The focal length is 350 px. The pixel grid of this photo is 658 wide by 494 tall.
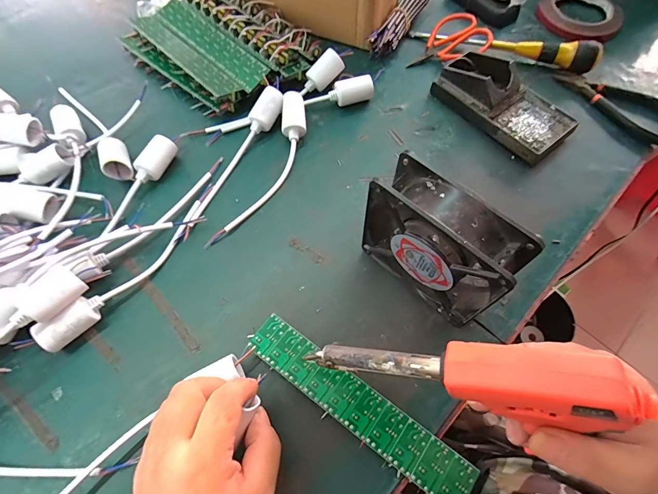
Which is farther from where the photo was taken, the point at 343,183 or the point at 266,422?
the point at 343,183

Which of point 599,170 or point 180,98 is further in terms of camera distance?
point 180,98

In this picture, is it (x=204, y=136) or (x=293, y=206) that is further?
(x=204, y=136)

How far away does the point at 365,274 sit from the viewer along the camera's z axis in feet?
1.129

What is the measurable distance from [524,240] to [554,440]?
120mm

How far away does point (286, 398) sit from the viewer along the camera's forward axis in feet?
0.995

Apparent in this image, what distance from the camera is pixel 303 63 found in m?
0.443

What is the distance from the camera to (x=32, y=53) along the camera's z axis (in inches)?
18.99

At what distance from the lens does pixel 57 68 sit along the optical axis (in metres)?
0.478

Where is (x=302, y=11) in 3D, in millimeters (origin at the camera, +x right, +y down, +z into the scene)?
(-36, -319, 482)

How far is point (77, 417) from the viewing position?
29.7 centimetres

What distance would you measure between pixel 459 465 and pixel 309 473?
11.6 cm

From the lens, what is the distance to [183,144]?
0.423 metres

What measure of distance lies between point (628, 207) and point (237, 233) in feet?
4.426

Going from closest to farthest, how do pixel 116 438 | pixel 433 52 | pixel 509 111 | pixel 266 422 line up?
pixel 266 422, pixel 116 438, pixel 509 111, pixel 433 52

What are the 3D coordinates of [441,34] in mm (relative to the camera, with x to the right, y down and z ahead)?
(156, -295, 488)

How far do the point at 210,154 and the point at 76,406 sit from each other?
0.912 feet

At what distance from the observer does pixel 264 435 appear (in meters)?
0.244

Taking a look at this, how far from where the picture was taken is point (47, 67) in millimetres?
476

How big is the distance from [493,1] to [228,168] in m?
0.443

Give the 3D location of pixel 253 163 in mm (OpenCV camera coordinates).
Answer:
(-86, -97, 409)

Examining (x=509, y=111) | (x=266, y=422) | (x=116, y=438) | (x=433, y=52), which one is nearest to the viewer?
(x=266, y=422)

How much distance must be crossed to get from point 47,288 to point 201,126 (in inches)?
9.46
